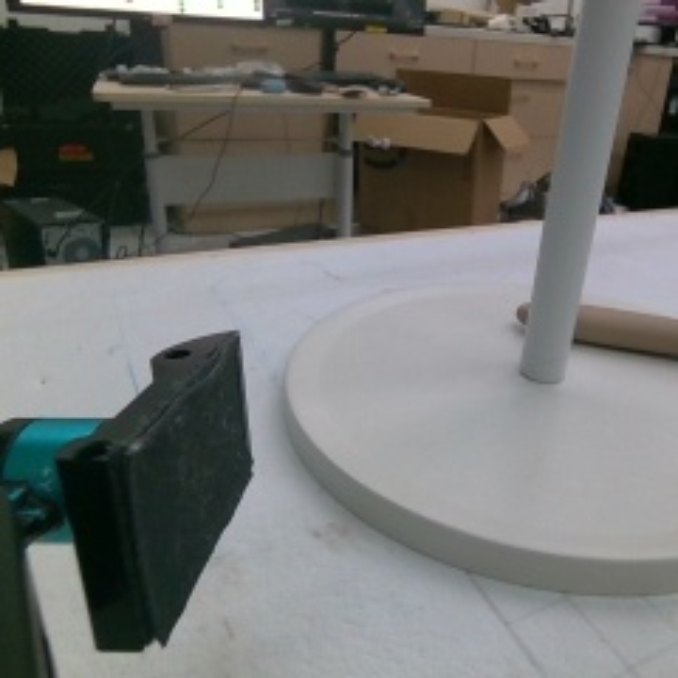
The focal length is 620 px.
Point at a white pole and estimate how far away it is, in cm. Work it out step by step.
Location: (560, 295)
Opposite edges: (553, 184), (600, 194)
Apparent size = √((600 − 553)² + (194 − 184)²) = 48 px
Physical size ≈ 1.7 cm
Distance from the camera = focal length × physical size ÷ apparent size = 620 × 1.7 ÷ 48 = 22.0 cm
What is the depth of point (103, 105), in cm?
248.6
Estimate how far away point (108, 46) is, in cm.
246.5
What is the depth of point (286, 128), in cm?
236.5
